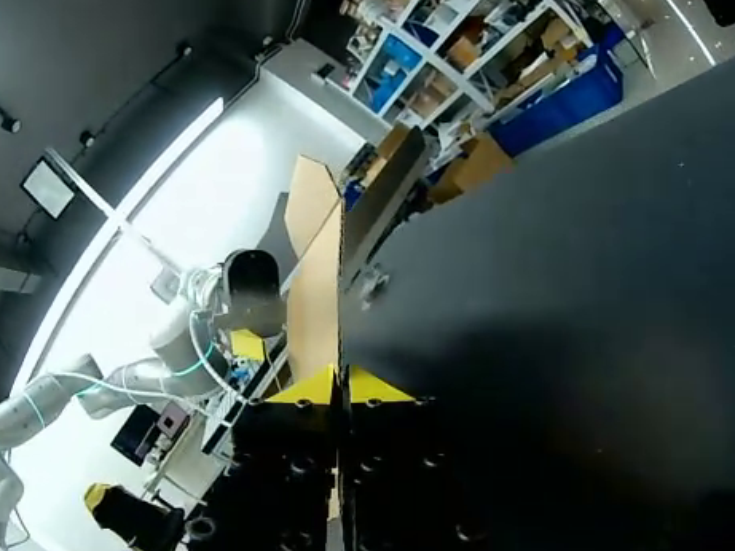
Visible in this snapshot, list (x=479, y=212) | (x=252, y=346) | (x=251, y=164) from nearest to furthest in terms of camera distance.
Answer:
(x=252, y=346)
(x=479, y=212)
(x=251, y=164)

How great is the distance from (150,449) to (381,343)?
3.167 meters

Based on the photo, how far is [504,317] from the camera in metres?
0.313

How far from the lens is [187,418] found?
2.652m

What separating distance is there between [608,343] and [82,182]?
1.871 metres

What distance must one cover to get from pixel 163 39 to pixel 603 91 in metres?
3.848

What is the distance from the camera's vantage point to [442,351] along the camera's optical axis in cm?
36.8

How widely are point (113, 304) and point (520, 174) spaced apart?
11.433ft

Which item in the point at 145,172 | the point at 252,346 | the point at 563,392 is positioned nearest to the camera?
the point at 563,392

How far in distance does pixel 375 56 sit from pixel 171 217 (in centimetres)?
258.4

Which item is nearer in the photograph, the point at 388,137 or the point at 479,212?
the point at 479,212

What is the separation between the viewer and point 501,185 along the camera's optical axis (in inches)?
19.78

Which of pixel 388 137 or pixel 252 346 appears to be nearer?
pixel 252 346

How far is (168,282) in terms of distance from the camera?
5.215ft

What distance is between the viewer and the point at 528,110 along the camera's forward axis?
1.943 meters

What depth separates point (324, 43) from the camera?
11.350 feet

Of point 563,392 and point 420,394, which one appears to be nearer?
point 563,392

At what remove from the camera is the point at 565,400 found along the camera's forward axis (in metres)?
0.194

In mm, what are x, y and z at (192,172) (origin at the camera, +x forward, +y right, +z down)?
(3054, -1827, -1058)

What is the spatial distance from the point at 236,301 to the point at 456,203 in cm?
45.1

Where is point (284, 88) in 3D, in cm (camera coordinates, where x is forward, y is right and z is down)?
(338.1, -93.9, -216.6)

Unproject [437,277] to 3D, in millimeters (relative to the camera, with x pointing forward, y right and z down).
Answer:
(504, 106, 4)

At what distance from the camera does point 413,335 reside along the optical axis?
0.451 metres
